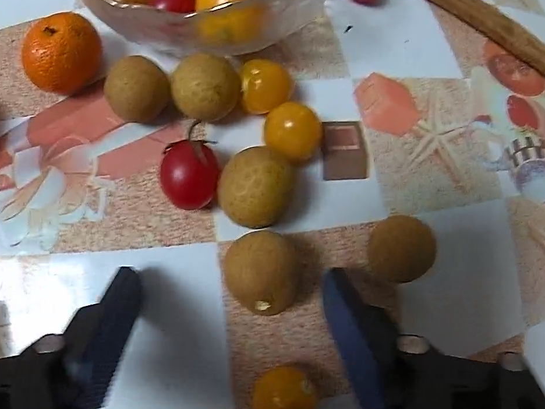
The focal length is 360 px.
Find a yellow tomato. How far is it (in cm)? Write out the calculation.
Location: (292, 127)
Endpoints: (268, 114), (318, 147)
Size in pixels = √((318 - 268)² + (147 - 114)²) = 60 px
Physical size ≈ 2.1 cm
Distance from the camera = focal length × physical size / size in pixels = 360 × 2.1 / 60 = 12.6 cm
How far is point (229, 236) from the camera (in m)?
0.13
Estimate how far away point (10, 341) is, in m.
0.12
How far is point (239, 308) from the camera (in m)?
0.12
